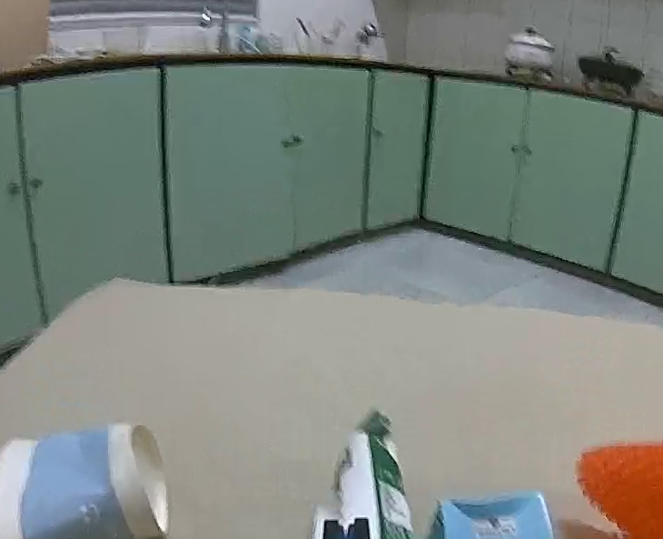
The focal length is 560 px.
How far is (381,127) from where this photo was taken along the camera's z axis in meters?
2.317

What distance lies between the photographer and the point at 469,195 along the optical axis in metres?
2.518

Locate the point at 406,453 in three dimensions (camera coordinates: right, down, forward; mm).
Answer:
(40, 96, 281)

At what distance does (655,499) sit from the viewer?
155 mm

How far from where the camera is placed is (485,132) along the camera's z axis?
7.814ft

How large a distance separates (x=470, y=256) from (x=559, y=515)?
2164 mm

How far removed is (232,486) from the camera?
0.829 feet

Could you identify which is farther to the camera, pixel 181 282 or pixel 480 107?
pixel 480 107

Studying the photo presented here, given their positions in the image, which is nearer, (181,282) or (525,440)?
(525,440)

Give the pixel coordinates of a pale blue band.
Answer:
[74,503]

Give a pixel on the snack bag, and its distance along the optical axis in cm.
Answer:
(382, 484), 19.5 cm

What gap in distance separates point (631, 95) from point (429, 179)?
1043 millimetres

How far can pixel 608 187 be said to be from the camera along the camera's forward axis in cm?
205.0

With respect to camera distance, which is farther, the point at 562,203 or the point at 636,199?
the point at 562,203

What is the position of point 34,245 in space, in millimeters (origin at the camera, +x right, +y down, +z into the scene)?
(-793, -101, 1363)

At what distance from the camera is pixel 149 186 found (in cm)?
159.3

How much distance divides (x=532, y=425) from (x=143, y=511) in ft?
0.736

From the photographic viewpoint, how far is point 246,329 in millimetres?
418

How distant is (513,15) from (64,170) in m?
2.339
